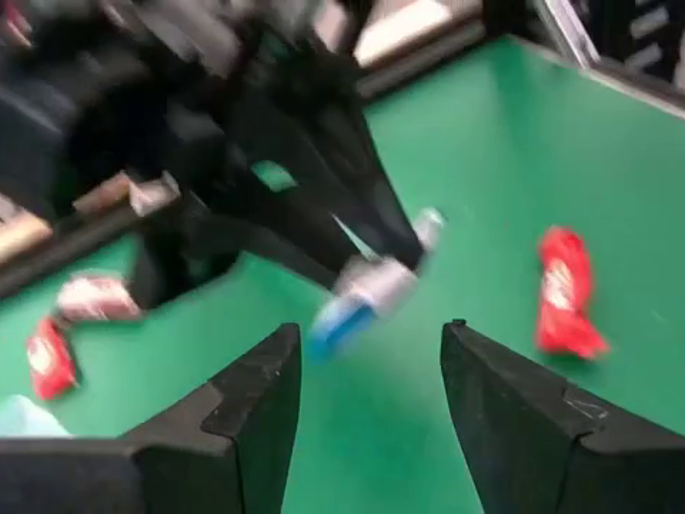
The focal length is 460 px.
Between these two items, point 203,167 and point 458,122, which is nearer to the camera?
point 203,167

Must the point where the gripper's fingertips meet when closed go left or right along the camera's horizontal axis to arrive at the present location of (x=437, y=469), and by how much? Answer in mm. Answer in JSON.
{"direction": "right", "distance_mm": 40}

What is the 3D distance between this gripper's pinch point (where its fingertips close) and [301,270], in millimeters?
63

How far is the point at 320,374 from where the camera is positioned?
290mm

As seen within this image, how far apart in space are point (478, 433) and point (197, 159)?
0.12 m

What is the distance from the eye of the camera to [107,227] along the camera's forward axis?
47.6 cm

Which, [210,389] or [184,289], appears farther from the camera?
[184,289]

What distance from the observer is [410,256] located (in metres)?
0.15

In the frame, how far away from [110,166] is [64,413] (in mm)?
280

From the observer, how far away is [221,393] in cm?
7.0

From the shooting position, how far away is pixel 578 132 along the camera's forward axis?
36.0 cm

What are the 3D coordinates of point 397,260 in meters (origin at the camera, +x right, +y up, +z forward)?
(0.018, -0.001, 0.153)

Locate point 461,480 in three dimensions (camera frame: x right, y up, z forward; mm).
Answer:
(58, -109, 225)

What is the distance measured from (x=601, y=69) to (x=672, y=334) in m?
0.27

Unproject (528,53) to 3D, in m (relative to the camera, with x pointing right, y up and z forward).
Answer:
(0.182, 0.198, 0.455)

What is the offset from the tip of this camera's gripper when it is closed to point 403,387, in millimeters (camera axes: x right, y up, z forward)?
(28, -55, 158)

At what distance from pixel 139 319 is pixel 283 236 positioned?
27.1cm

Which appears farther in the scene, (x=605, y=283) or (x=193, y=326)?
(x=193, y=326)

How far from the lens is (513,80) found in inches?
17.05

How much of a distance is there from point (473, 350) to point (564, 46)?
17.17 inches

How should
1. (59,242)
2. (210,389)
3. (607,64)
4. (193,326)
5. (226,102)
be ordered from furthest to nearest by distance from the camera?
(59,242), (607,64), (193,326), (226,102), (210,389)

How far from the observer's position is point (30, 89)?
113 mm

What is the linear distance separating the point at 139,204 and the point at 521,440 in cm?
47.4

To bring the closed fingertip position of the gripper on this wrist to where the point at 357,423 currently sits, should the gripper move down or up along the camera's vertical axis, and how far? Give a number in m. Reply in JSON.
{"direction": "down", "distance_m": 0.074}

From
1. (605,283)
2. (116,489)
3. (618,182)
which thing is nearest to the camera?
(116,489)

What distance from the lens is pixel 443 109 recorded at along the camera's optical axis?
1.444ft

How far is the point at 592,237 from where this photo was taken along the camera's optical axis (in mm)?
293
